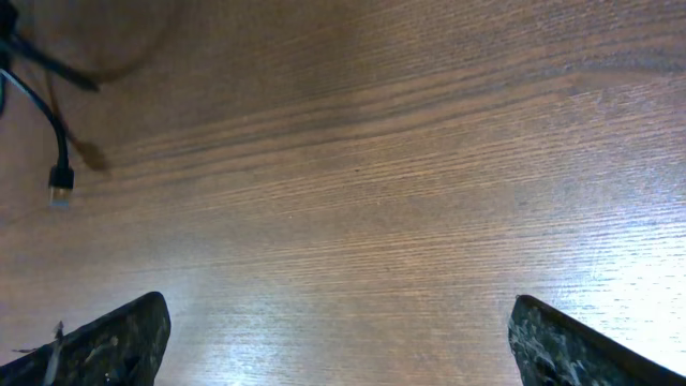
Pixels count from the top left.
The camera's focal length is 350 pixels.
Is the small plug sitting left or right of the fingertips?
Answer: left
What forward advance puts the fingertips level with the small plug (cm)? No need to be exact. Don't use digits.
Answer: twenty centimetres
